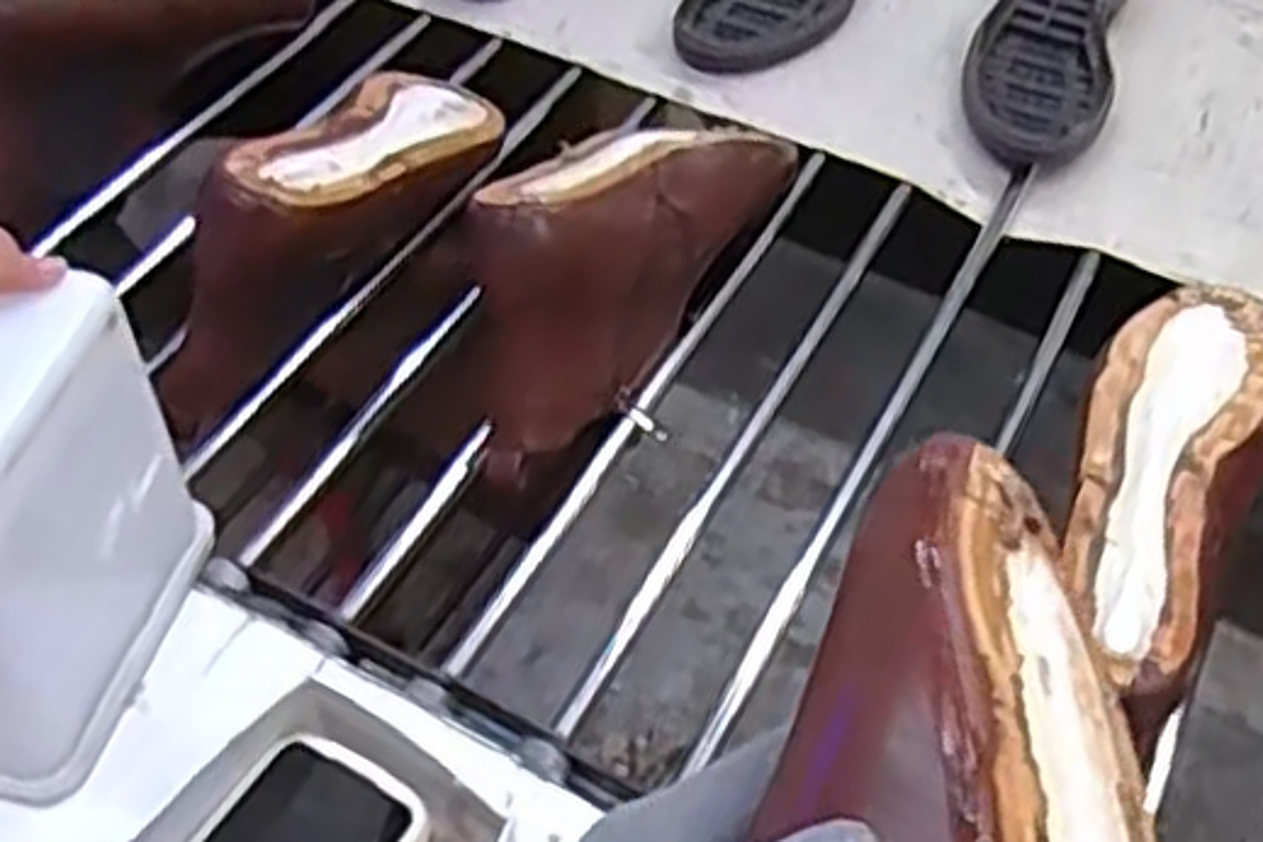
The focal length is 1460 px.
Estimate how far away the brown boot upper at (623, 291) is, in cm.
76.6
